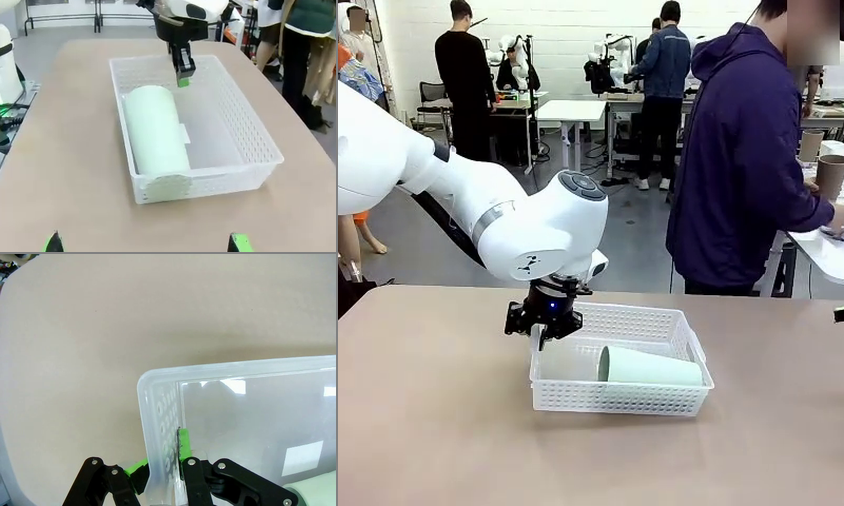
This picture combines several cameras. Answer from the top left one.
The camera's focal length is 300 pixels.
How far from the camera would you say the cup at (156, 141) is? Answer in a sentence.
Along the camera's viewing axis, the cup at (156, 141) is 39.2 cm out.
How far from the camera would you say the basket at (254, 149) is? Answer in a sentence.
Along the camera's viewing axis, the basket at (254, 149) is 45.3 cm out.
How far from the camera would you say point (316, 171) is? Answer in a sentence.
Along the camera's viewing axis, point (316, 171) is 48.3 cm out.
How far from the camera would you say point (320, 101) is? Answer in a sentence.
Along the camera's viewing axis, point (320, 101) is 258.1 cm out.
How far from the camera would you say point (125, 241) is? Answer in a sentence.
Along the camera's viewing axis, point (125, 241) is 34.5 cm out.
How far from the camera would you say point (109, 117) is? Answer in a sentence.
Along the camera's viewing axis, point (109, 117) is 56.7 cm out.
